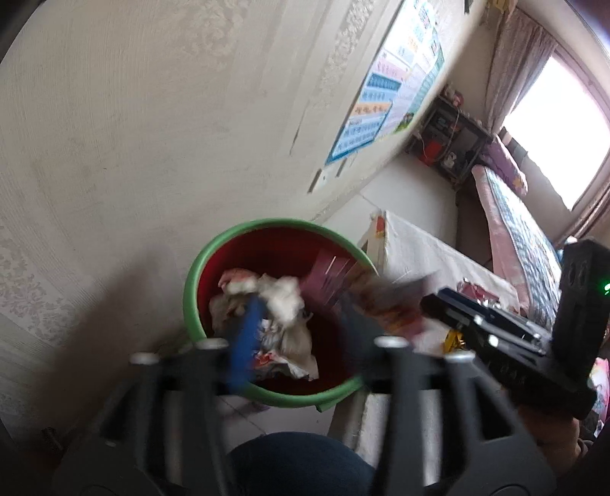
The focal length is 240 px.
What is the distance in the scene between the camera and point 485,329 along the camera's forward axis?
10.6 cm

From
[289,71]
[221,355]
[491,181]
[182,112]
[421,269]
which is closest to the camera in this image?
[221,355]

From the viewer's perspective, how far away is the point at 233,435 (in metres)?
0.45

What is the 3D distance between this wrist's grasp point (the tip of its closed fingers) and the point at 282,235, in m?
0.22

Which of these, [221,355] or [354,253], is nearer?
[221,355]

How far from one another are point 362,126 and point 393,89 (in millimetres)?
190

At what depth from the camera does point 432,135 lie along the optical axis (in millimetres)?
2000

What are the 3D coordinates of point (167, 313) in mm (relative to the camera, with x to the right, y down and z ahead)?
(-282, 151, 409)

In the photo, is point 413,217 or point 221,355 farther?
point 413,217

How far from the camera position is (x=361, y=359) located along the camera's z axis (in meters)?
0.07

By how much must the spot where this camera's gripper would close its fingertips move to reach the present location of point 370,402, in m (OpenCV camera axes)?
(0.079, 0.158, 0.091)

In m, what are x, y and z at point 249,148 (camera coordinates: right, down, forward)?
(-0.078, -0.133, 0.316)

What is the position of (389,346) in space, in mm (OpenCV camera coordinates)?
(31, 39, 76)

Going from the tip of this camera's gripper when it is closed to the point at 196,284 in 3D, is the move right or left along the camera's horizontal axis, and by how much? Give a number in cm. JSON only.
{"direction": "left", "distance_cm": 11.0}

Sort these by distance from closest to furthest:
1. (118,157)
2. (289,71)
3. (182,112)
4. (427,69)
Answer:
1. (118,157)
2. (182,112)
3. (289,71)
4. (427,69)

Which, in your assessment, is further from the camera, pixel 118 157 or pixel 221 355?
pixel 118 157

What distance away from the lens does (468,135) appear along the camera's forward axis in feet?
6.22

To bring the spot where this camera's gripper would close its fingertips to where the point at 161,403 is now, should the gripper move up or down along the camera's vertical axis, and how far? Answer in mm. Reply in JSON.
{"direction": "down", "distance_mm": 19}

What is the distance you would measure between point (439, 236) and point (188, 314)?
1542mm

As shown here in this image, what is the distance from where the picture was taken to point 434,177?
6.595 feet

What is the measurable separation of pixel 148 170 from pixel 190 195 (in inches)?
3.34

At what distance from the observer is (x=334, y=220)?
1.10m

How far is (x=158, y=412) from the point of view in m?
0.05

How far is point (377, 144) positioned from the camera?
38.20 inches

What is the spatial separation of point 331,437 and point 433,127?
2.63 meters

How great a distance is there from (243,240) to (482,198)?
1.56 m

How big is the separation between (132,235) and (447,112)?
2687 millimetres
